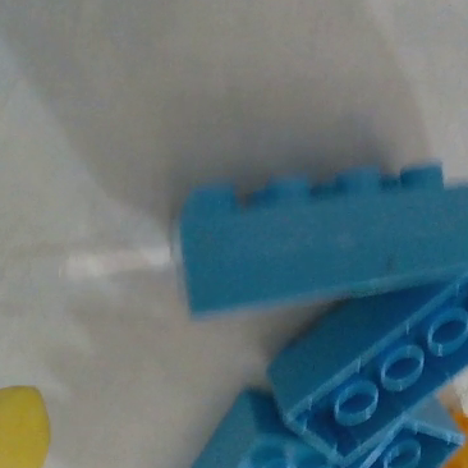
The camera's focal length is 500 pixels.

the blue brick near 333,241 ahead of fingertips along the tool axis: 20 millimetres
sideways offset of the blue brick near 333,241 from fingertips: 8 millimetres right
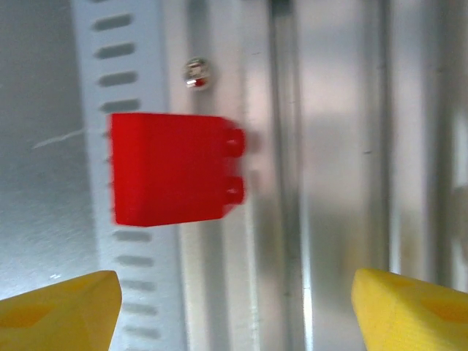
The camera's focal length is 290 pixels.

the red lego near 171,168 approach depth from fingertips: 11 millimetres
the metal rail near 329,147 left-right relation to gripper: Right
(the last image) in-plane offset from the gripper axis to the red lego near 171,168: 19 millimetres left; 36 millimetres up
